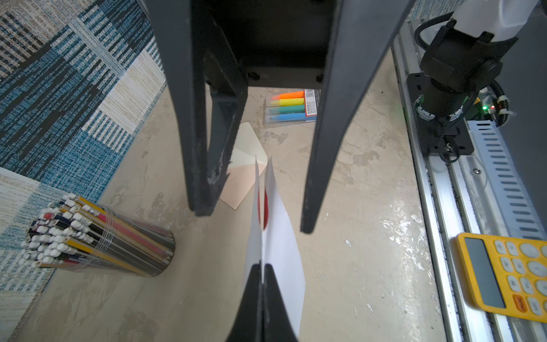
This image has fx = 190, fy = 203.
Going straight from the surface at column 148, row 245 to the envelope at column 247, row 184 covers 20.1 cm.
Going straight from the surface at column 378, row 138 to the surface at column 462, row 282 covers 23.6 cm.
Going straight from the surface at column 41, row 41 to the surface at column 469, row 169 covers 86.7 cm.
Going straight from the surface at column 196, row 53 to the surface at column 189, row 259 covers 37.2 cm.
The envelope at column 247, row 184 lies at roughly 40.6 cm from the camera.
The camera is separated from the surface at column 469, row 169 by 31.1 cm.
